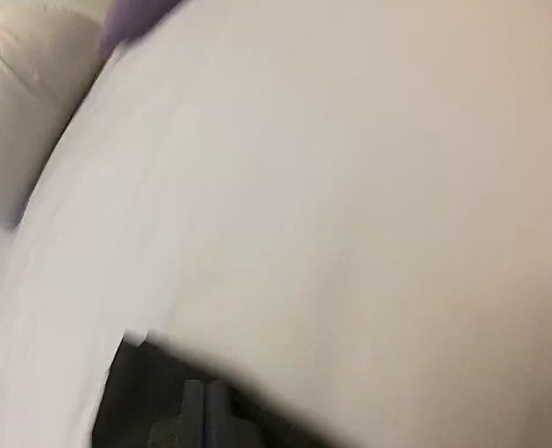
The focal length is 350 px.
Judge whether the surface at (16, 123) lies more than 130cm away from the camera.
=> no
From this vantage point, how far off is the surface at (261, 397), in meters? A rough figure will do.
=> 0.09
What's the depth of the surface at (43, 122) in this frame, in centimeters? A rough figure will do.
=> 66
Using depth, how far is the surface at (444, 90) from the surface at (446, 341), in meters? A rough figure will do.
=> 0.08
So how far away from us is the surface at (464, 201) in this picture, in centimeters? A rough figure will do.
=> 8
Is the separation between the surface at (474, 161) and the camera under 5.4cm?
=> no
